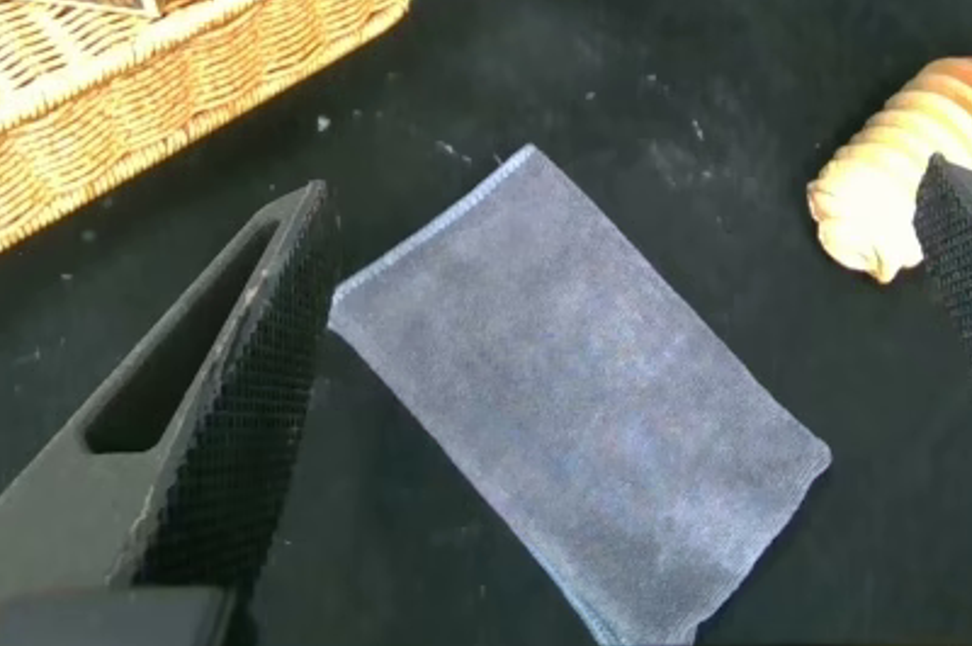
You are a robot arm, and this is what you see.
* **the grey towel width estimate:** 11.3cm
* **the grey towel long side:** 17.9cm
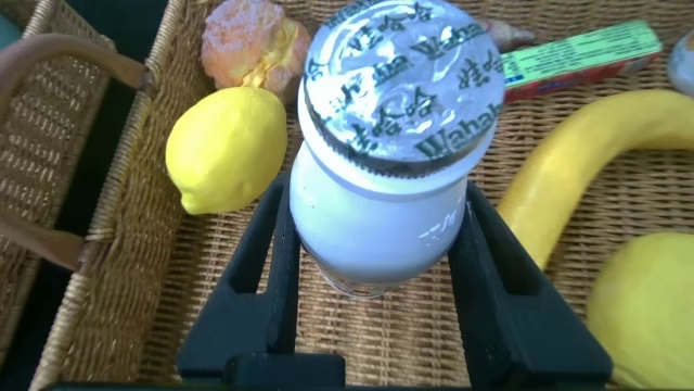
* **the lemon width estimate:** 7.0cm
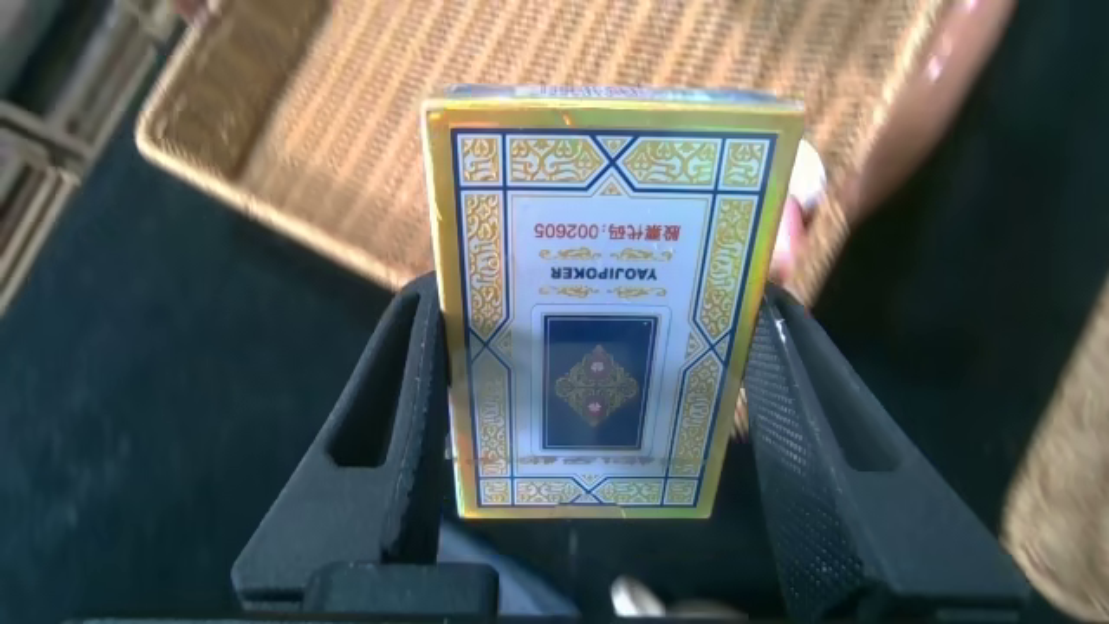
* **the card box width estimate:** 6.6cm
